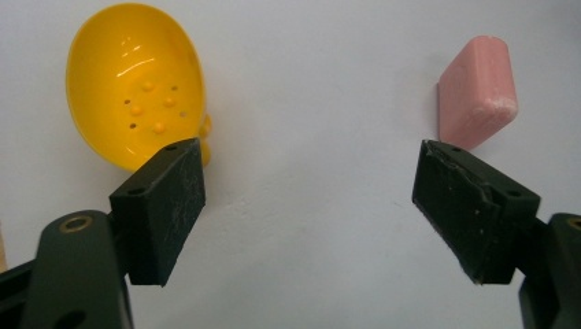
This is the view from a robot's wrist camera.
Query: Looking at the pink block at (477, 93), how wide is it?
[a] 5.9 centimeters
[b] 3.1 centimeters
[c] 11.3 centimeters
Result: [a] 5.9 centimeters
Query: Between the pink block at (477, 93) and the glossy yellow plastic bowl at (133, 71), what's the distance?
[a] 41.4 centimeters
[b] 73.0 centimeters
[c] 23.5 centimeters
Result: [c] 23.5 centimeters
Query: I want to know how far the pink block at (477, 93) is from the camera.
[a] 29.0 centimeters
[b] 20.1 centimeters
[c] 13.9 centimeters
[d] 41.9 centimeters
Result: [b] 20.1 centimeters
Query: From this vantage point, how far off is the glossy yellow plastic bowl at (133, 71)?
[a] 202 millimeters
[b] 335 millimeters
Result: [a] 202 millimeters
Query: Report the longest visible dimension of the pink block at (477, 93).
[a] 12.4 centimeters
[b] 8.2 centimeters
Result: [b] 8.2 centimeters
